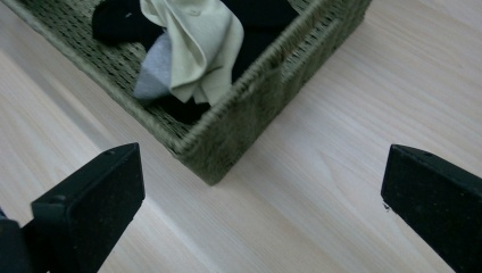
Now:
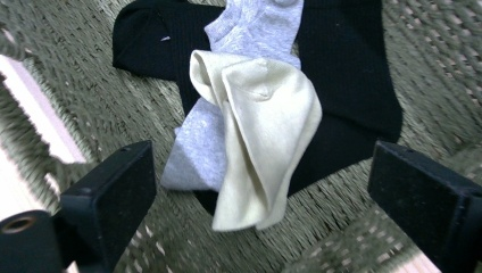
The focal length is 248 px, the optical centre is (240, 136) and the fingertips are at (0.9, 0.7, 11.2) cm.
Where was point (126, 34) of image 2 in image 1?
[101, 19]
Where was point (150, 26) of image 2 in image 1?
[117, 11]
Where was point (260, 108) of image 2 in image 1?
[193, 20]
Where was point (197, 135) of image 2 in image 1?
[156, 57]
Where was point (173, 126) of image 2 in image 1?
[140, 64]
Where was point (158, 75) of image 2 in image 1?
[126, 36]
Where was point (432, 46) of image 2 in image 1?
out of view
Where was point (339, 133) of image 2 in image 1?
[261, 40]
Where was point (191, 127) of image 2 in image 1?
[151, 54]
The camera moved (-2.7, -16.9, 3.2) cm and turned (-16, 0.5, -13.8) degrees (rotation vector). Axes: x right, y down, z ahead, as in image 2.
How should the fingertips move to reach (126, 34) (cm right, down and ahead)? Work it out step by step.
In image 1: (101, 19)
Lens distortion: small
Corrected for the turn = (101, 19) rotated by (16, -0.5, 13.8) degrees = (115, -123)
Disparity in y = -123 - 34 = -157 px
Pixels from centre = -123 - 136 = -259 px
Depth = (focal length × move down - pixels from centre × move ahead) / disparity = (248 × (-16.9) - (-259) × 3.2) / (-157) = (-4191.2 - (-828.8)) / (-157) = -3362.4 / (-157) = 21.4 cm
Right of the camera = (x - centre x) × depth / focal length = (126 - 240) × 21.4 / 248 = -9.8 cm
Down from the camera = (y - centre y) × depth / focal length = (34 - 136) × 21.4 / 248 = -8.8 cm
From the fingertips = (right, down, depth) - fingertips = (-9.8, -8.8, 21.4) - (0.9, 0.7, 11.2) = (-10.7, -9.5, 10.2) cm
Between the fingers? no
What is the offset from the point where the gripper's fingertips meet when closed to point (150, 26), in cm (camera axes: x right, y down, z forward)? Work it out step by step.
In image 1: (117, 11)
Lens distortion: small
Corrected for the turn = (117, 11) rotated by (16, -0.5, 13.8) degrees = (136, -129)
Disparity in y = -129 - 26 = -155 px
Pixels from centre = -129 - 136 = -265 px
Depth = (focal length × move down - pixels from centre × move ahead) / disparity = (248 × (-16.9) - (-265) × 3.2) / (-155) = (-4191.2 - (-848)) / (-155) = -3343.2 / (-155) = 21.6 cm
Right of the camera = (x - centre x) × depth / focal length = (150 - 240) × 21.6 / 248 = -7.8 cm
Down from the camera = (y - centre y) × depth / focal length = (26 - 136) × 21.6 / 248 = -9.6 cm
From the fingertips = (right, down, depth) - fingertips = (-7.8, -9.6, 21.6) - (0.9, 0.7, 11.2) = (-8.7, -10.3, 10.4) cm
Between the fingers? no
